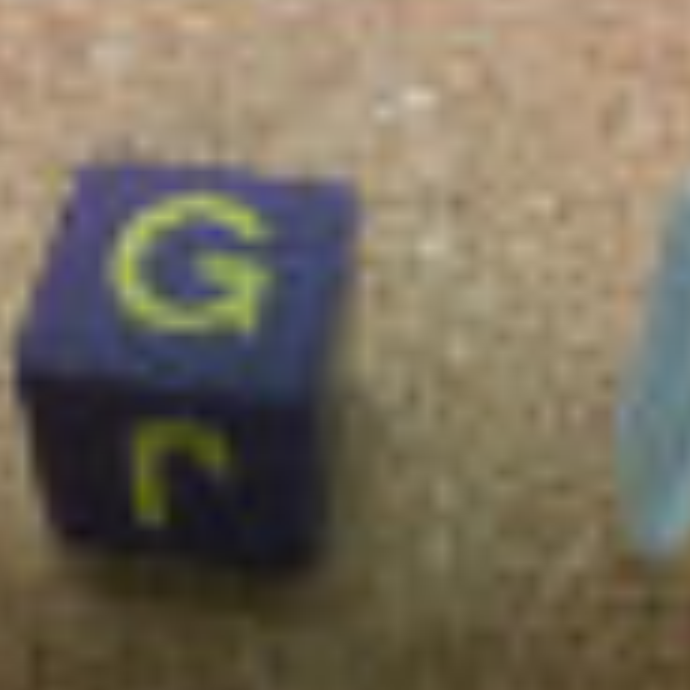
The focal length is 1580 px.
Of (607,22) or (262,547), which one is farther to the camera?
(607,22)

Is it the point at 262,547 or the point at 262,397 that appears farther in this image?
the point at 262,547

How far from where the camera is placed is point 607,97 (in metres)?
0.260

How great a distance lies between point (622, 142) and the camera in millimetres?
253

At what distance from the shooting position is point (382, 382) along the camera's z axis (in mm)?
221

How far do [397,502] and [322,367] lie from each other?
0.121 ft

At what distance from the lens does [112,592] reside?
0.649 feet

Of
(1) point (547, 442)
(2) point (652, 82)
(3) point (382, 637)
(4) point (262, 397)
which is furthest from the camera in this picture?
(2) point (652, 82)

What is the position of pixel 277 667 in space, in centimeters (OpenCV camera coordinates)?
(-0.8, 4.0, 19.2)

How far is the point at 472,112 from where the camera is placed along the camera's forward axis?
257mm

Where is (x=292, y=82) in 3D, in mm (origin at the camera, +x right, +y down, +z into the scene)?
(-9, -43, 261)

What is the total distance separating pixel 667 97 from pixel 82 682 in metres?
0.136

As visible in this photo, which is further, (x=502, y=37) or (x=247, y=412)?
(x=502, y=37)

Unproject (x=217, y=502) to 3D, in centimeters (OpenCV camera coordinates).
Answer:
(-1.5, 1.9, 19.0)

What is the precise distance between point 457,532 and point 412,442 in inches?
0.61

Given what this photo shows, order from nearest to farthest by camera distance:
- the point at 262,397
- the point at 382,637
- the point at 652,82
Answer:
the point at 262,397
the point at 382,637
the point at 652,82

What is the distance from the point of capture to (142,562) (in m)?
0.201

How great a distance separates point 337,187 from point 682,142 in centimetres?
8.2

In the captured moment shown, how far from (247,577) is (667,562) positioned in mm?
54

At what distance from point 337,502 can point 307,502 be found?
0.020 metres

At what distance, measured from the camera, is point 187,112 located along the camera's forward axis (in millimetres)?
256

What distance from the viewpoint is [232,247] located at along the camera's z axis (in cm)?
18.8

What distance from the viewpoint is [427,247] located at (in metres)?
0.238
